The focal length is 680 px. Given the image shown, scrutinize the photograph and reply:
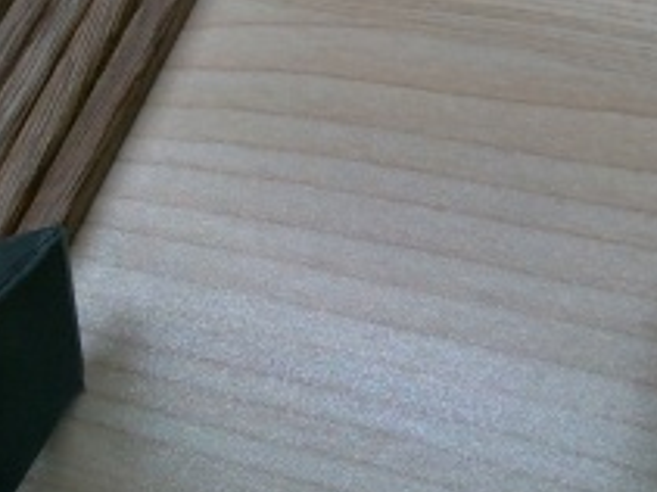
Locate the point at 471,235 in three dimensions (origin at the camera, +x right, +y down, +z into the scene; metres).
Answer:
(0.023, -0.002, 0.107)

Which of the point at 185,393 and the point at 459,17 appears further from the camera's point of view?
the point at 459,17

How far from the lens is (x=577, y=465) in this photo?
0.094 metres

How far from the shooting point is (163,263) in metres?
0.106

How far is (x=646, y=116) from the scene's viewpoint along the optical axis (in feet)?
0.379

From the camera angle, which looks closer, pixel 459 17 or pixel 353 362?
pixel 353 362

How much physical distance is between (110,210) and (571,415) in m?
0.077

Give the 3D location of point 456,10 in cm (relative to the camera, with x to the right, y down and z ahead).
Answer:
(2.4, -4.5, 12.6)

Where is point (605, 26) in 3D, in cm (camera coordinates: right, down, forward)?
(5.2, -4.1, 12.4)

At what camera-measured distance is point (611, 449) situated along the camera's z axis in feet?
0.309

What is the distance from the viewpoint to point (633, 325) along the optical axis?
10.1 cm

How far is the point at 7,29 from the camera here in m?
0.118

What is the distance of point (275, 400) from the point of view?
0.321ft

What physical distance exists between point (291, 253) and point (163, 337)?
0.075 feet

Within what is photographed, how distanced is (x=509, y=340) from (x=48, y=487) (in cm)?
6.8

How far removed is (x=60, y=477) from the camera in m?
0.094

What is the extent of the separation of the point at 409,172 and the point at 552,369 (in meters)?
0.038

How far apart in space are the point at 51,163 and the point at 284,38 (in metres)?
0.047

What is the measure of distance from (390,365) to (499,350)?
0.016 metres

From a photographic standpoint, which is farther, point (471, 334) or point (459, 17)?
point (459, 17)

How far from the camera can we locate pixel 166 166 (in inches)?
4.45
